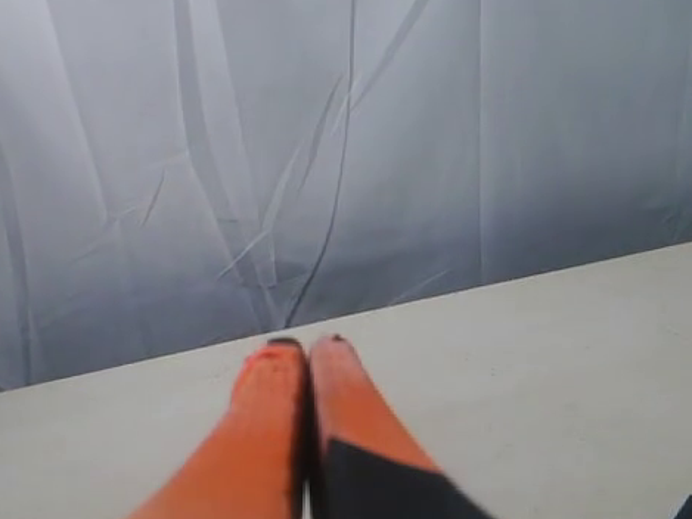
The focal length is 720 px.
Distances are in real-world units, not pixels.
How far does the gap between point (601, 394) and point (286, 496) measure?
1.989ft

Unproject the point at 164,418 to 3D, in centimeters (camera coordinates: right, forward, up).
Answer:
(-15.5, 62.7, -13.5)

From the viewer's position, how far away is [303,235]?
0.797 m

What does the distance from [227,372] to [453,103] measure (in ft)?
1.195

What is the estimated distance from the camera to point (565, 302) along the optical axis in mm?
761

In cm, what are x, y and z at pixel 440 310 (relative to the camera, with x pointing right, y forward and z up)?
(9.6, 75.5, -5.1)

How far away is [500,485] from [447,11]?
442 mm

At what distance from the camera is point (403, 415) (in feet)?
2.031

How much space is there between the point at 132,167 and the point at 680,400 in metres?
0.528

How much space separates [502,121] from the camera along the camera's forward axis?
80.3 cm

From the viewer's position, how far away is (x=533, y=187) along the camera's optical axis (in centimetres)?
86.1

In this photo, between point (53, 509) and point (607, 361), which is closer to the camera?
point (53, 509)

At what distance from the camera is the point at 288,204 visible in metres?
0.775

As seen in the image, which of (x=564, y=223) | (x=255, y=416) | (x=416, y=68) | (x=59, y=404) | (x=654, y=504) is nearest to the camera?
(x=255, y=416)

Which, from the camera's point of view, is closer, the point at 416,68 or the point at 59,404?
the point at 59,404

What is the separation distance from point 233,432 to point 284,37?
63.7 cm

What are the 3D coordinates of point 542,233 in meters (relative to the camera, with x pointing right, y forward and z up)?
(0.236, 0.899, 0.032)

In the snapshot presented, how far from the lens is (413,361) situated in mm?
680

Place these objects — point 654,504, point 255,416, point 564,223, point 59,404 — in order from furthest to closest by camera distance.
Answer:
point 564,223
point 59,404
point 654,504
point 255,416

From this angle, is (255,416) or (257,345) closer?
(255,416)

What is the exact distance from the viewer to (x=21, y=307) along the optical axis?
0.718 meters

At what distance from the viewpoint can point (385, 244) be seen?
2.735 ft

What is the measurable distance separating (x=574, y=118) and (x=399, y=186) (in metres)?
0.216
